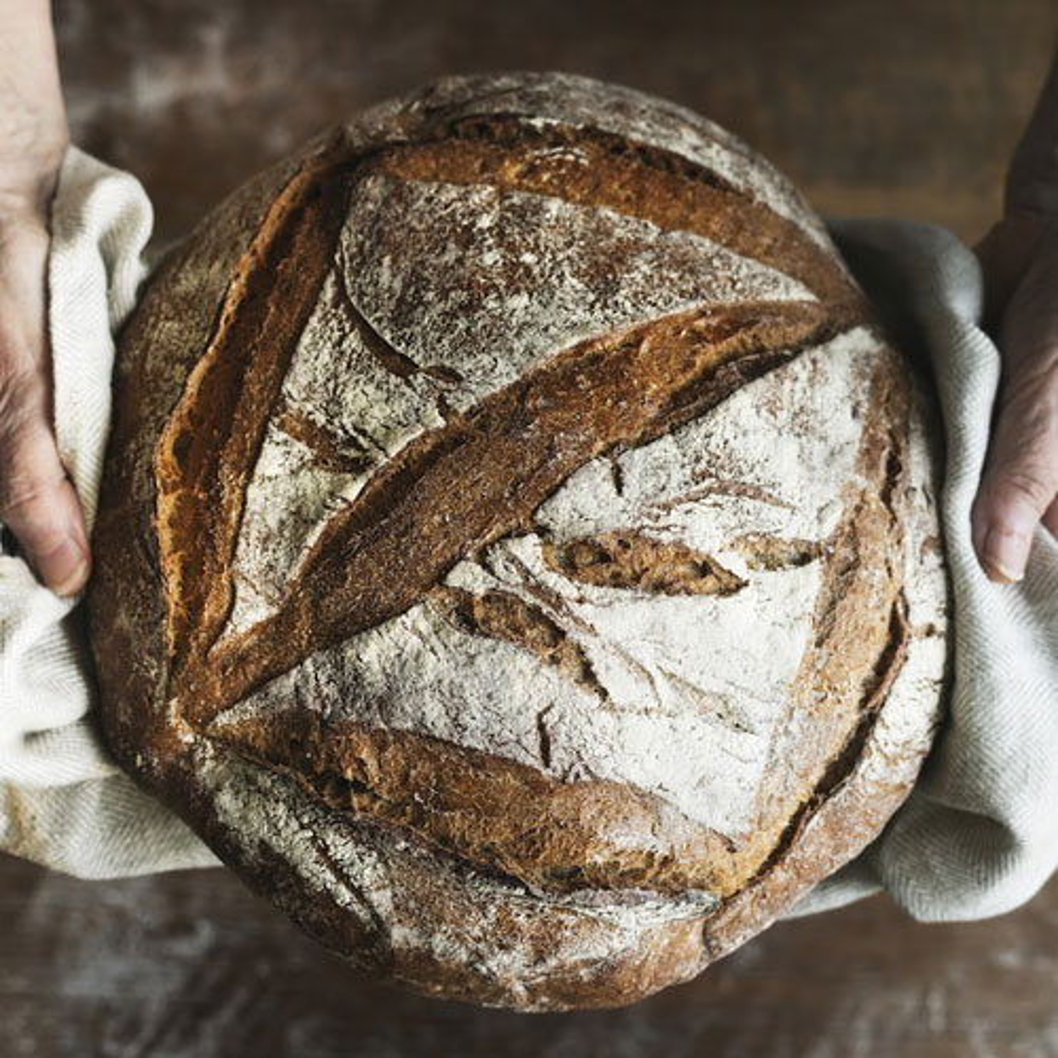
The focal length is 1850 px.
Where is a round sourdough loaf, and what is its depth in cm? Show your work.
Position in the image: (521, 544)
Opposite edges: (439, 87), (604, 1001)
Size in pixels = √((604 - 439)² + (1001 - 87)²) = 929 px
Real size ≈ 26.0 cm
Depth = focal length · real size / size in pixels = 1850 · 26.0 / 929 = 51.8 cm
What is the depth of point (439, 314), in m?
0.516
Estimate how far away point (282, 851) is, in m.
0.520
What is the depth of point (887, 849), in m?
0.580
